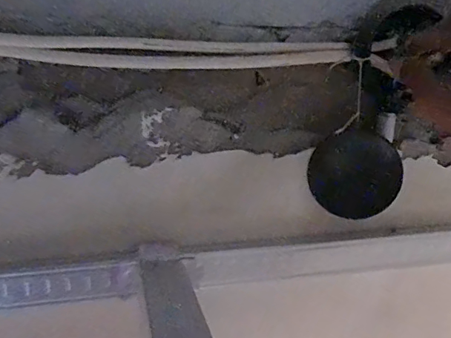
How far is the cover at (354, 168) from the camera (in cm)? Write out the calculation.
Endpoints: (306, 173), (403, 173)
True size ≈ 8.9 cm
Size in the image = 403 − 306 = 97 px
Focal length ≈ 450 px
Depth = focal length × true size ÷ size in the image = 450 × 8.9 ÷ 97 = 41.3 cm
